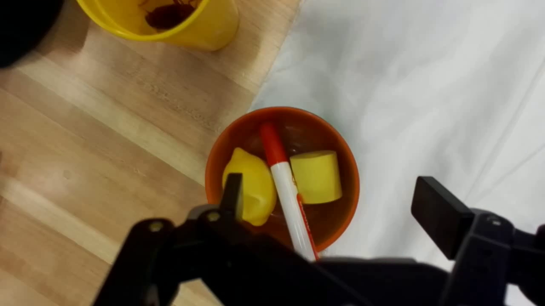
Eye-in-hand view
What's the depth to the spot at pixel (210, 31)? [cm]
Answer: 20.5
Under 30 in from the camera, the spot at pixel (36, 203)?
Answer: Yes.
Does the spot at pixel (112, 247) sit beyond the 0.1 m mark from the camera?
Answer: Yes.
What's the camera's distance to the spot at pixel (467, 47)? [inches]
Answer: 10.6
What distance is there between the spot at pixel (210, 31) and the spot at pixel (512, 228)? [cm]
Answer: 19.0
